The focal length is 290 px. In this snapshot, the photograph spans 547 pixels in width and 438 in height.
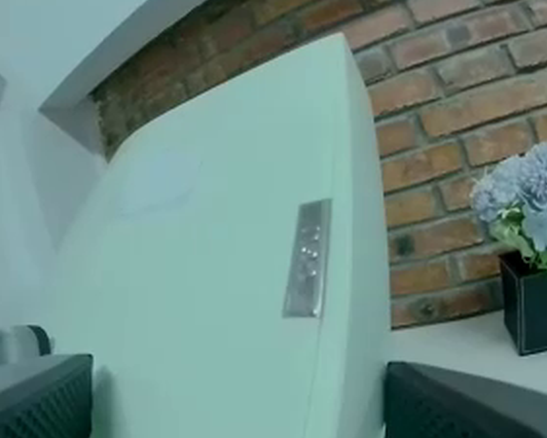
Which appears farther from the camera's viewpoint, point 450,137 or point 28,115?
point 28,115

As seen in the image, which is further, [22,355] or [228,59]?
[228,59]

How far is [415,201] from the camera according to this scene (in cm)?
44.6

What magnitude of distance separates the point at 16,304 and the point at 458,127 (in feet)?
3.00

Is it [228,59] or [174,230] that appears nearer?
[174,230]

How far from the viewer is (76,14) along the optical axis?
0.42m

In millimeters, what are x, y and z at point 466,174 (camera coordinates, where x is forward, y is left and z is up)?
(411, -293, 67)

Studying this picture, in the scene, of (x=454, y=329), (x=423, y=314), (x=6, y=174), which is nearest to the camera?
(x=454, y=329)

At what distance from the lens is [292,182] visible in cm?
8.9

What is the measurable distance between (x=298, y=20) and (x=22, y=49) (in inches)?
25.29

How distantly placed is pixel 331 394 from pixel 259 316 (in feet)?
0.08

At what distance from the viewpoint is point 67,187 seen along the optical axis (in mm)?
560

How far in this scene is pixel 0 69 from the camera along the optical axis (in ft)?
1.45

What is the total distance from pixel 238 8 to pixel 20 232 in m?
0.68

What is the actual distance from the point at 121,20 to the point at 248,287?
0.54 metres

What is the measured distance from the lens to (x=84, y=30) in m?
0.42

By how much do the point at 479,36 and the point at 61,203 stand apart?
0.83 meters

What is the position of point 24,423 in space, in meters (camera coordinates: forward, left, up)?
(0.038, 0.048, -0.041)

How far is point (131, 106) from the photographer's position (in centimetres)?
60.2

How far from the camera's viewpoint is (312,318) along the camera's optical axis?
0.06 metres

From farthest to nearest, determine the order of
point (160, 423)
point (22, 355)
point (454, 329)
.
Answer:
point (454, 329)
point (22, 355)
point (160, 423)

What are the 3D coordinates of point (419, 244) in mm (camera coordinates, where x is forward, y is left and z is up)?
(454, -234, -40)

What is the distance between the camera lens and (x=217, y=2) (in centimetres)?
48.5
